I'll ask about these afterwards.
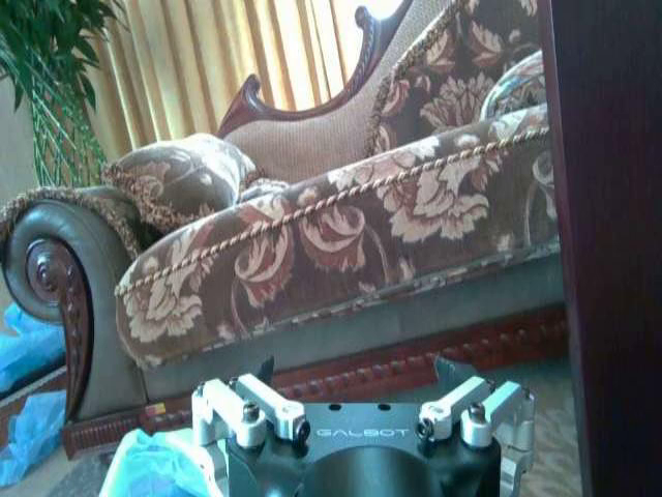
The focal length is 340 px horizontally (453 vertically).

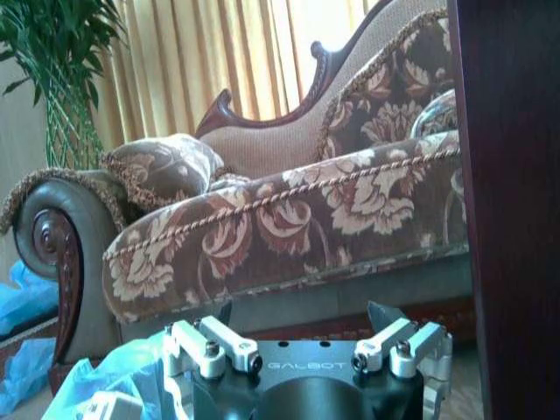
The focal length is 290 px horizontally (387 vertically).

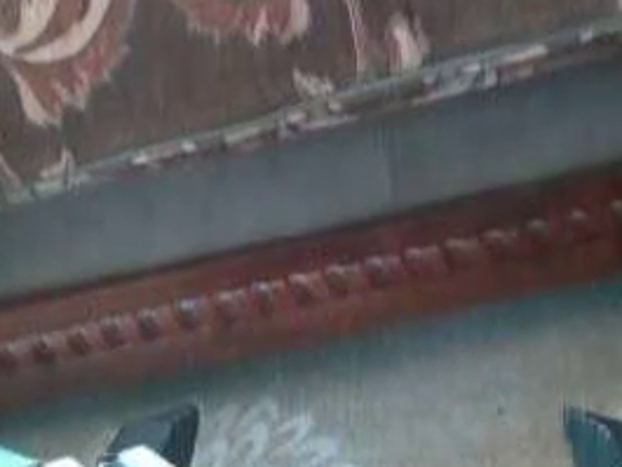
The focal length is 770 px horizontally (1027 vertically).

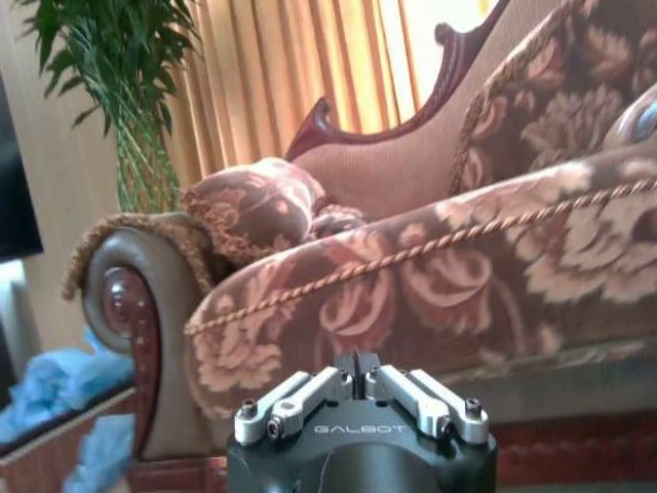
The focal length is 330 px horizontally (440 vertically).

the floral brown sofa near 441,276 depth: 21.0 inches
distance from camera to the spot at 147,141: 70.6 inches
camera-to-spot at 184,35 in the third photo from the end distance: 90.3 inches
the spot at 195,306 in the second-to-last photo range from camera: 31.1 inches
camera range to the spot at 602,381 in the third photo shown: 30.0 inches
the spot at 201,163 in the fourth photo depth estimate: 97.1 inches
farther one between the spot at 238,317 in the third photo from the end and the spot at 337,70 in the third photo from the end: The spot at 337,70 in the third photo from the end
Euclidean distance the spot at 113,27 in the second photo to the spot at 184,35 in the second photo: 19.8 inches
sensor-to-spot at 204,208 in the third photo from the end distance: 29.7 inches
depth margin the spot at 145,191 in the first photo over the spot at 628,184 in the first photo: 20.9 inches
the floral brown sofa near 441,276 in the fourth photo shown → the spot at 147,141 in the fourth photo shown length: 70.5 inches
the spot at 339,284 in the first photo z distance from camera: 26.6 inches
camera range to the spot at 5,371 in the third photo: 32.5 inches
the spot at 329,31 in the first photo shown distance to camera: 84.6 inches
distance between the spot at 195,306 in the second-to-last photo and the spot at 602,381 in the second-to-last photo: 16.3 inches
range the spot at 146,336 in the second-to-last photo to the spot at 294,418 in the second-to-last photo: 6.7 inches
